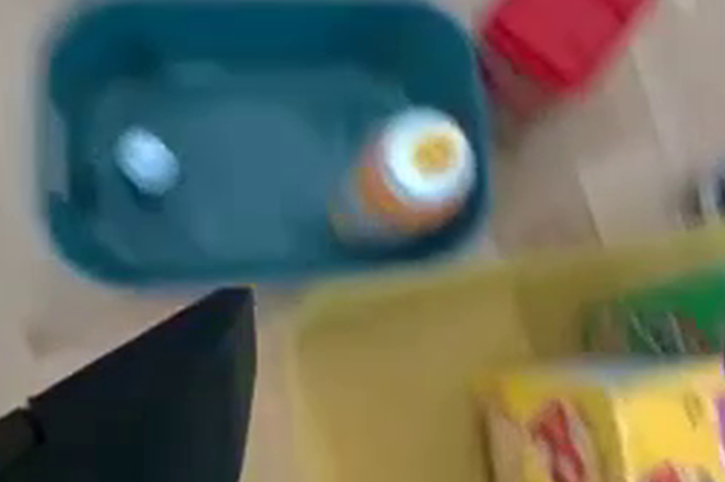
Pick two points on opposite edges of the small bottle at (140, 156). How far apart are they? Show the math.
Physical size ≈ 2.5 cm
Edges: (120, 136), (171, 187)
Apparent size = √((171 - 120)² + (187 - 136)²) = 72 px
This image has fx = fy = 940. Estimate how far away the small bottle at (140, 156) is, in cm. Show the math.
Distance from the camera = focal length · physical size / apparent size = 940 · 2.5 / 72 = 32.6 cm
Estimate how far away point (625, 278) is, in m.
0.39
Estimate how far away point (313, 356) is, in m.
0.37
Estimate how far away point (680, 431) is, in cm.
26.4
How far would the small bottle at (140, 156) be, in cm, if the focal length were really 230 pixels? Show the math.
Distance from the camera = focal length · physical size / apparent size = 230 · 2.5 / 72 = 8.0 cm
